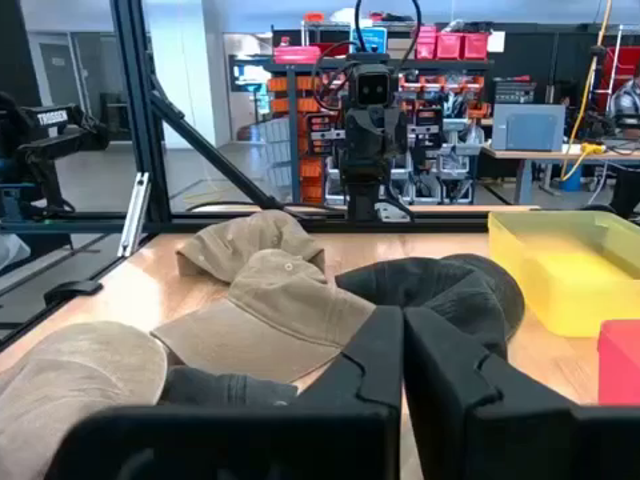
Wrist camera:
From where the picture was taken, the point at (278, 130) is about 3.2 m away.
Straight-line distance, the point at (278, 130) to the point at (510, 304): 2.9 m.
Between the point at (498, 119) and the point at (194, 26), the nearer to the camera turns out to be the point at (498, 119).
